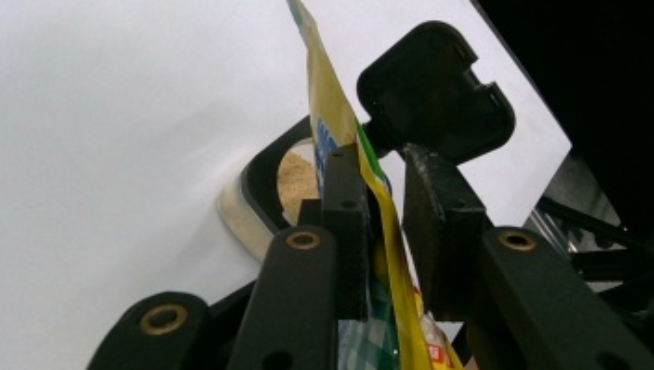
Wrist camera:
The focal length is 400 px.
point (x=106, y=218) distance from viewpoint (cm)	25
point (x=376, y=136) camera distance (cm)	24
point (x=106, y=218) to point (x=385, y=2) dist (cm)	31
